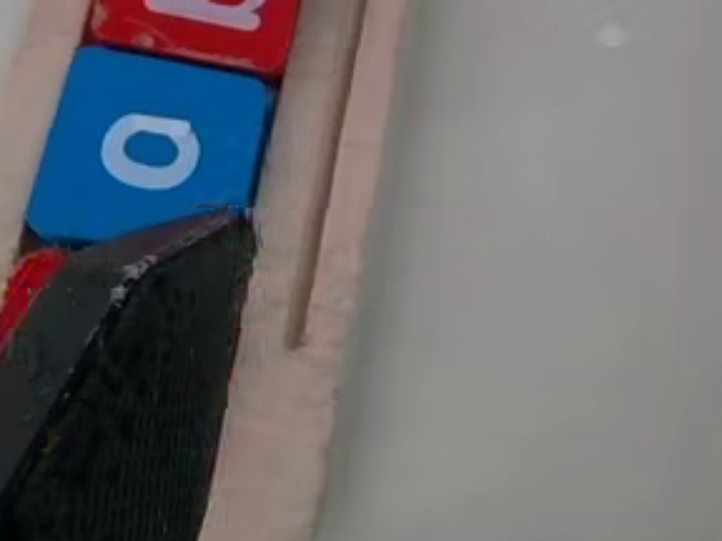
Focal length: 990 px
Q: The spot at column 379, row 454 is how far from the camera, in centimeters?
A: Depth: 15.9 centimeters.
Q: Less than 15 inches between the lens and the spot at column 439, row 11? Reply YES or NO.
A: YES
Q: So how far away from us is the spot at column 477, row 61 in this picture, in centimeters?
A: About 17.6 centimeters.
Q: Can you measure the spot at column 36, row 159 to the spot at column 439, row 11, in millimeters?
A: Looks like 73 millimeters.
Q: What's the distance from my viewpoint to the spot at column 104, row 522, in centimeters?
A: The depth is 7.2 centimeters.
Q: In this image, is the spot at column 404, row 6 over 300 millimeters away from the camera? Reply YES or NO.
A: NO
